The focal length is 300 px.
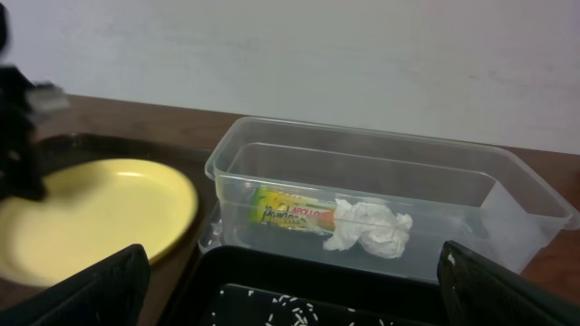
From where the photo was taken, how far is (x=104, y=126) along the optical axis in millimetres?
528

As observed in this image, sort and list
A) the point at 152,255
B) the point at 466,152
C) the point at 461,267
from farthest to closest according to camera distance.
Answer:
the point at 466,152, the point at 152,255, the point at 461,267

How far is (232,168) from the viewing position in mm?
301

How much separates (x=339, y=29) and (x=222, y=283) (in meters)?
0.462

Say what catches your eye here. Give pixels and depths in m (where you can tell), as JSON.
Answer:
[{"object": "rice-flecked black tray", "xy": [363, 303], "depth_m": 0.257}, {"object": "clear box", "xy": [363, 136]}]

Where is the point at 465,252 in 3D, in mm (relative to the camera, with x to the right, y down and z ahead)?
(50, 25, 82)

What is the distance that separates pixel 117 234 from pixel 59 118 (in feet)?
1.237

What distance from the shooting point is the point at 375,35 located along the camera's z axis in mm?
526

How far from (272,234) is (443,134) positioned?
0.475 m

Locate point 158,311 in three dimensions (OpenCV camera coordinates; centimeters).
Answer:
(-10.8, 12.5, 24.3)

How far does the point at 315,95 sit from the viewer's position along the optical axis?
23.24 inches

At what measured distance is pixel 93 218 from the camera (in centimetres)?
32.4

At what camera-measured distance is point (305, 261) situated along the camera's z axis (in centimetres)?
25.5

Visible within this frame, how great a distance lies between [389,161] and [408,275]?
133 millimetres

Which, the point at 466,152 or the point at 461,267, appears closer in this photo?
the point at 461,267

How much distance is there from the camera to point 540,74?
526 mm

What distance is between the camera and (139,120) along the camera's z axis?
558mm

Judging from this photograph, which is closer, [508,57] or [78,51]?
[508,57]
